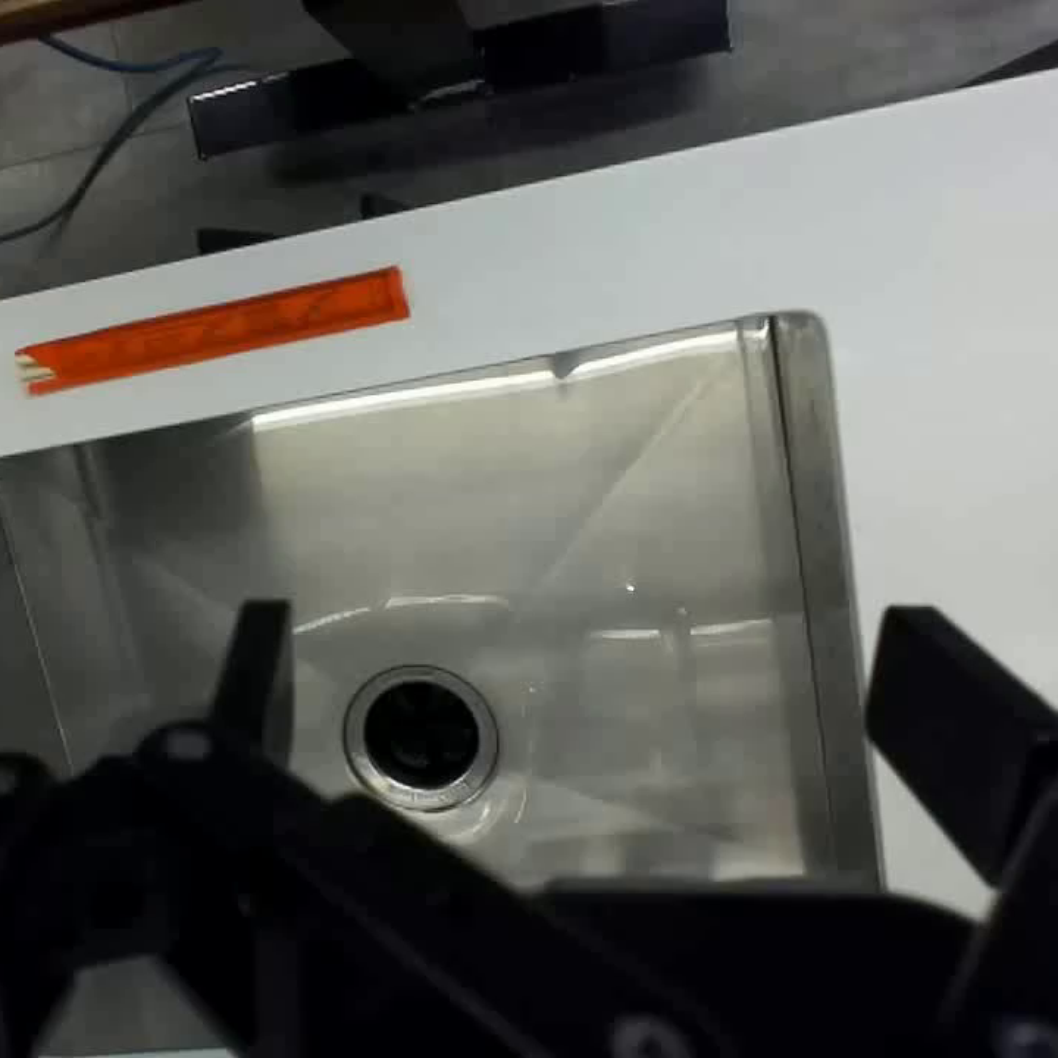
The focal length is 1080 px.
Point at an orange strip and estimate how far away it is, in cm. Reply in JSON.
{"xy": [350, 303], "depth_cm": 57.7}
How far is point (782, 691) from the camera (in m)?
0.754
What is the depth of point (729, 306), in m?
0.539
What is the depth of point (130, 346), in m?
0.607
